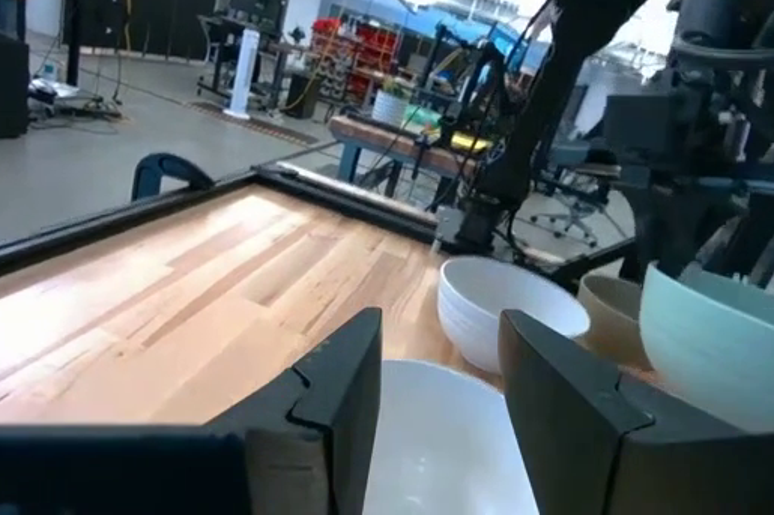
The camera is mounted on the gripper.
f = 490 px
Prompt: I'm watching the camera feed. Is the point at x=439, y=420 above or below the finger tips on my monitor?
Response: Below

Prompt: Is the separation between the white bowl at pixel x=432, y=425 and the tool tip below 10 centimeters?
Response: No

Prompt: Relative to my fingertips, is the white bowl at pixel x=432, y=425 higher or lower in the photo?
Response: Lower

